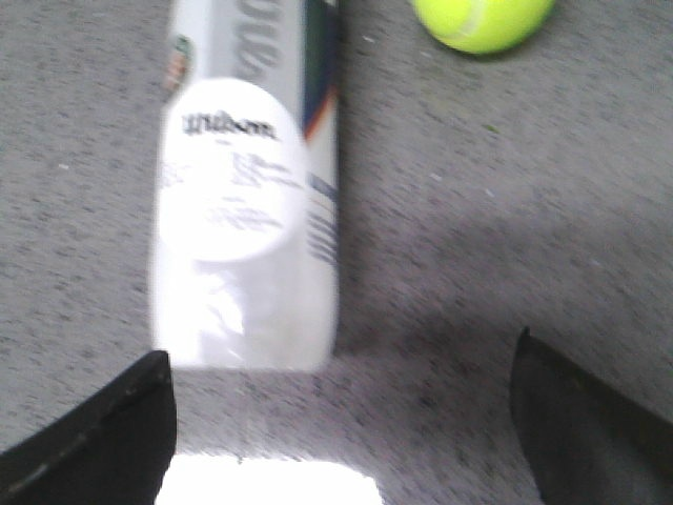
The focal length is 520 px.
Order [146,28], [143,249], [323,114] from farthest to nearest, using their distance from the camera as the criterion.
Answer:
[146,28]
[143,249]
[323,114]

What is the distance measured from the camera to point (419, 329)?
239 mm

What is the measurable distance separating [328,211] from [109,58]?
177 mm

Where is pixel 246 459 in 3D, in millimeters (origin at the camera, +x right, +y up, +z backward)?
(-39, -98, -234)

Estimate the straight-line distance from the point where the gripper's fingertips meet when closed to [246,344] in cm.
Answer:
7.5

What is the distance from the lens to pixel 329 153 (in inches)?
8.65

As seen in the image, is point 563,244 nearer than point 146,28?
Yes

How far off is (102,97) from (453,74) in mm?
193

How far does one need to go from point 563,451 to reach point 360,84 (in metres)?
0.219

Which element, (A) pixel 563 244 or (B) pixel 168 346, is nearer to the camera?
(B) pixel 168 346

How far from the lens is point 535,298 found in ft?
0.778

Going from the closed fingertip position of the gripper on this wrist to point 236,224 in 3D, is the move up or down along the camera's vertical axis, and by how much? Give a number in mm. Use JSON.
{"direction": "up", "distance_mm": 38}

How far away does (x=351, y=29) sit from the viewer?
0.284 metres

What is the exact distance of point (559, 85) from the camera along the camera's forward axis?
26.2 cm

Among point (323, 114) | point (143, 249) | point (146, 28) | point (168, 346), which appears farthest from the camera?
point (146, 28)

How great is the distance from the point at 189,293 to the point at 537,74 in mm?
203

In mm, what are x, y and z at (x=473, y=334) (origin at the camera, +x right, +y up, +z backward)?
(64, -43, -236)

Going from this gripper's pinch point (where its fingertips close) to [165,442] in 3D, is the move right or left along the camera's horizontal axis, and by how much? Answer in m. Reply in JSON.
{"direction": "left", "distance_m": 0.038}

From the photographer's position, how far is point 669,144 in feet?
0.815

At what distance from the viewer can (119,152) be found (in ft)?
0.923

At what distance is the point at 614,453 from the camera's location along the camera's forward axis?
0.077 meters

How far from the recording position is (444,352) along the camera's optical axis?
0.235 meters

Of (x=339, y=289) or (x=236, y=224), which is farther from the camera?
(x=339, y=289)

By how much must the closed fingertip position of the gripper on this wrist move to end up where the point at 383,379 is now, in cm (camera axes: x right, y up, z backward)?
(2.0, -3.1, -11.9)

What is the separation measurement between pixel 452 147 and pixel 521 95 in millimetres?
44

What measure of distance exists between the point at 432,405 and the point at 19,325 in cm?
20.6

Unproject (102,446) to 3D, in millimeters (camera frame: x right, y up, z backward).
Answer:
(-37, -33, -83)
